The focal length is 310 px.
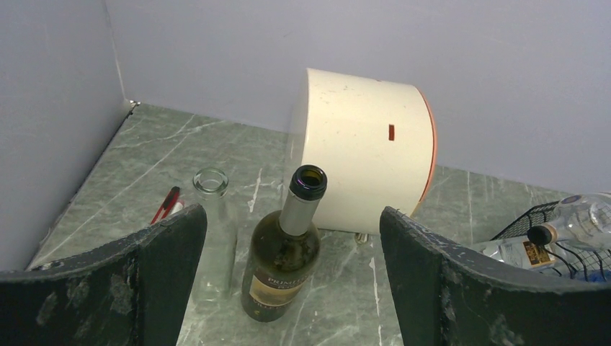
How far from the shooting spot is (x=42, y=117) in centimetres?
43.3

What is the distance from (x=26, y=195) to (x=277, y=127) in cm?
44.5

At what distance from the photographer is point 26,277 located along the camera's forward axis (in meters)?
0.055

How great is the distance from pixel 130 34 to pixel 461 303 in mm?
682

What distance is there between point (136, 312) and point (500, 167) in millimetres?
847

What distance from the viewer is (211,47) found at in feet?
1.905

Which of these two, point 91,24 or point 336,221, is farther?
point 91,24

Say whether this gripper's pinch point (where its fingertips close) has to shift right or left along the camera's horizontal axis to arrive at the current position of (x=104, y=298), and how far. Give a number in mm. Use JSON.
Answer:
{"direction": "left", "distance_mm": 42}

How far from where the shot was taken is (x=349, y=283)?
20.00 inches

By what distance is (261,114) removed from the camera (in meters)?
0.679

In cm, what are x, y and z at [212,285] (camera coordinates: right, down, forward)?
(-11.3, 13.7, 38.2)

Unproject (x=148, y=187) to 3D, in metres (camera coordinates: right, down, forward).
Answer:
(-0.271, 0.022, 0.537)

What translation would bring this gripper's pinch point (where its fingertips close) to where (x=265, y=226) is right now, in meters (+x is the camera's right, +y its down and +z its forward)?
(-0.033, 0.034, 0.164)

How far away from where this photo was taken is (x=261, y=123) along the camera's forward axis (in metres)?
0.695

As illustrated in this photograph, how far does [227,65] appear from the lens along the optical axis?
60.3cm

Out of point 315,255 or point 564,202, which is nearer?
point 315,255

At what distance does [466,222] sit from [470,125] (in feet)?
0.686

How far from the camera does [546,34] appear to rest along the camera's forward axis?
20.62 inches

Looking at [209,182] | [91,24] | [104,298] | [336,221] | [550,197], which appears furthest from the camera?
[550,197]

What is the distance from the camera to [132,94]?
2.168ft

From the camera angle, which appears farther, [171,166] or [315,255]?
[171,166]

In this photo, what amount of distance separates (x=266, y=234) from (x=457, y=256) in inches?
9.39

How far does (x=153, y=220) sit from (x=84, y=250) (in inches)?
3.89

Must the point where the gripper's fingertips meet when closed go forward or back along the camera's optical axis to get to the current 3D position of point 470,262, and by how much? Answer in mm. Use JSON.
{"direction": "back", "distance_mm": 68}

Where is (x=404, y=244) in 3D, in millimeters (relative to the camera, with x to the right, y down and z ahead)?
(36, 25, 113)

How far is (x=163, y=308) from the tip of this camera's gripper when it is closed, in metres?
0.067

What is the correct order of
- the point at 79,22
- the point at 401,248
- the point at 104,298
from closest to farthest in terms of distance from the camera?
the point at 104,298 < the point at 401,248 < the point at 79,22
